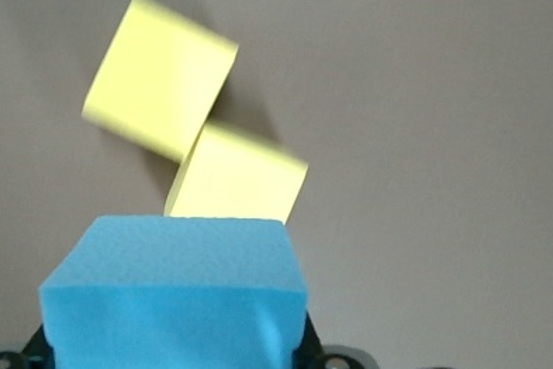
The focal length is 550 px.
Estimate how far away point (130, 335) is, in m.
0.12
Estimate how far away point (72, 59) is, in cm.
33.5
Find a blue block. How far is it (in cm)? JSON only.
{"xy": [176, 314], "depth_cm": 11.6}
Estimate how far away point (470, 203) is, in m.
0.37
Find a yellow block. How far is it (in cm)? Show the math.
Pixel: (166, 65)
Endpoints: (107, 53), (211, 105)
Size in the image = √((211 − 107)² + (105 − 53)²) = 116 px
Actual size ≈ 6.0 cm
Distance from the camera = focal length × actual size / size in the image = 550 × 6.0 / 116 = 28.4 cm
